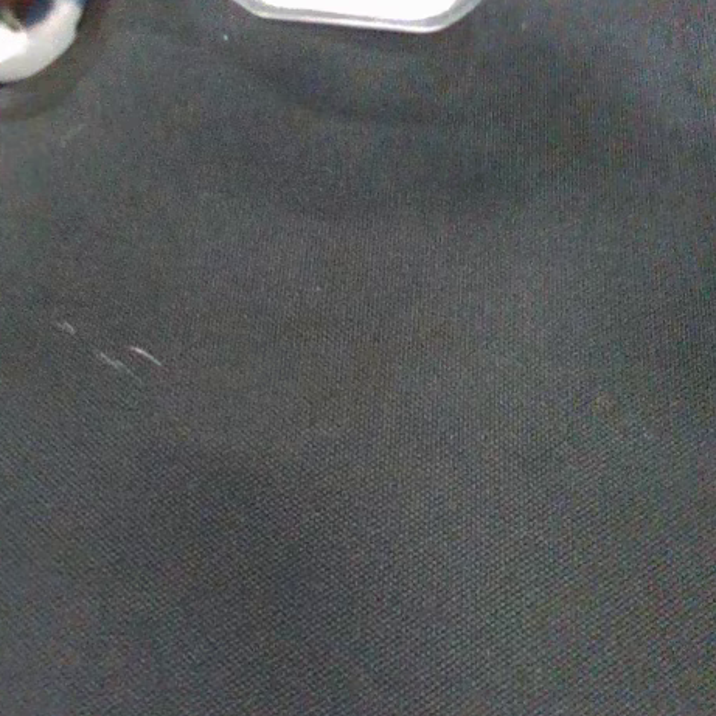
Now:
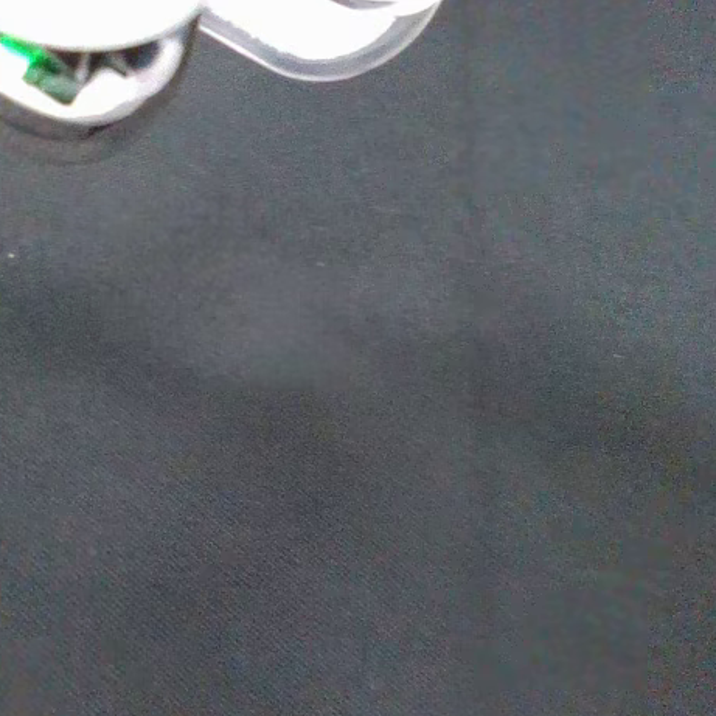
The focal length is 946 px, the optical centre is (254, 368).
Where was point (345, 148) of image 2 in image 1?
out of view
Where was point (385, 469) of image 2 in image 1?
[596, 209]
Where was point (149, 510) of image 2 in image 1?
[363, 252]
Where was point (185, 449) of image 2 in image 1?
[393, 199]
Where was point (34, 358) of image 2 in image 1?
[248, 126]
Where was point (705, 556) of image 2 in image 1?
out of view
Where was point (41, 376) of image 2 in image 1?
[255, 142]
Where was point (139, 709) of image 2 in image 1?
[364, 415]
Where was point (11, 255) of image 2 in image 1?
[221, 40]
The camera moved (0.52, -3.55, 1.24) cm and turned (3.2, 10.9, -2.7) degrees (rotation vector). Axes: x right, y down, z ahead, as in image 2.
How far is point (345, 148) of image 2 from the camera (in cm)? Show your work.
Match in image 1: out of view, so can't triangulate
Depth ≈ 20.8 cm
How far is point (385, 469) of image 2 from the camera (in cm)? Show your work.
Match in image 1: (596, 209)
Lens distortion: small
With the camera's turn undone = (596, 209) rotated by (-3.2, -10.9, 2.7) degrees = (407, 281)
Parallax in y = 281 - 469 = -188 px
Pixels from centre = 281 - 368 = -87 px
Depth = (focal length * move down - pixels from centre * move ahead) / parallax = (946 * (-3.55) - (-87) * 1.24) / (-188) = (-3358.3 - (-107.88)) / (-188) = -3250.42 / (-188) = 17.3 cm
